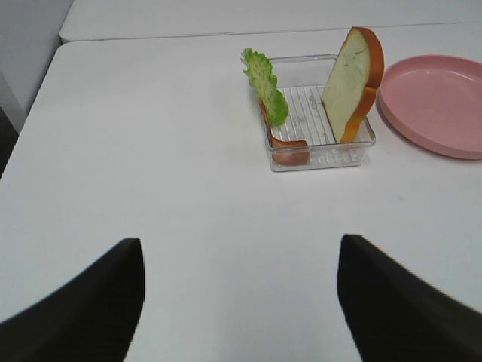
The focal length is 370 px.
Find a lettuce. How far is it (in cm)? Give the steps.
Position in the image: (263, 81)
Opposite edges: (248, 48), (283, 122)
Apparent span = √((283 - 248)² + (122 - 48)²) = 82 px
Actual span ≈ 11.6 cm
Depth = focal length × actual span / apparent span = 370 × 11.6 / 82 = 52.3 cm
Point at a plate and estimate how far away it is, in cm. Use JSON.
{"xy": [429, 93], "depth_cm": 58.1}
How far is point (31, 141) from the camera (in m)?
0.524
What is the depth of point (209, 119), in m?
0.553
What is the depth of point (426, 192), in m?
0.467
